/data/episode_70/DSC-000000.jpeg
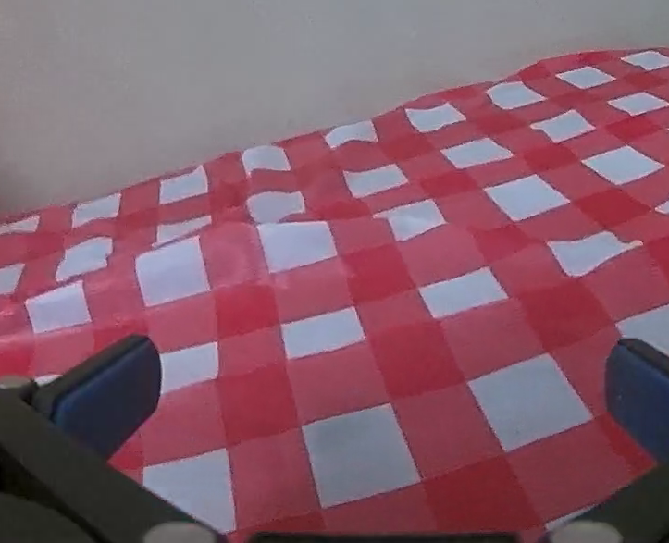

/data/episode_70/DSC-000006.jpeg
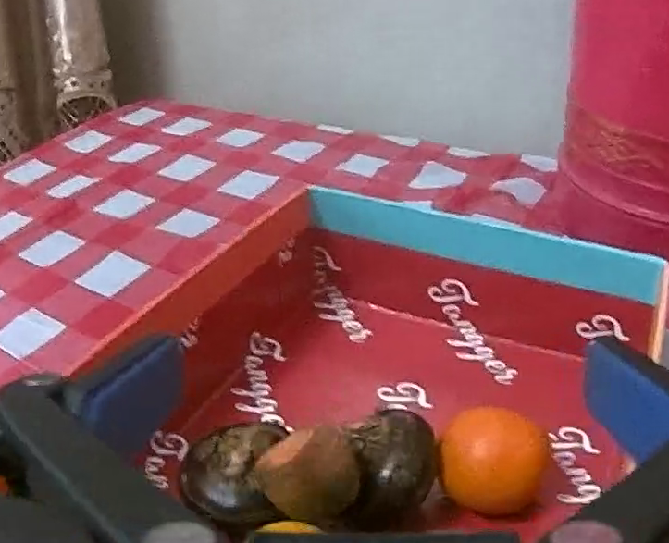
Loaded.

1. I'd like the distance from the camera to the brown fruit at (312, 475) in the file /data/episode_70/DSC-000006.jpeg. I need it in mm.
Somewhere near 187 mm.
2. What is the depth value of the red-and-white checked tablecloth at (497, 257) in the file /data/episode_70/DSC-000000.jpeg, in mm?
Depth: 280 mm.
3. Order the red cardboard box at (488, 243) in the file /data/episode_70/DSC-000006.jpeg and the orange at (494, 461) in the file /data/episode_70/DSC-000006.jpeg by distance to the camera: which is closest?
The orange is closer.
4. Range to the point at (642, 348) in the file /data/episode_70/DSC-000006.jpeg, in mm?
Around 270 mm.
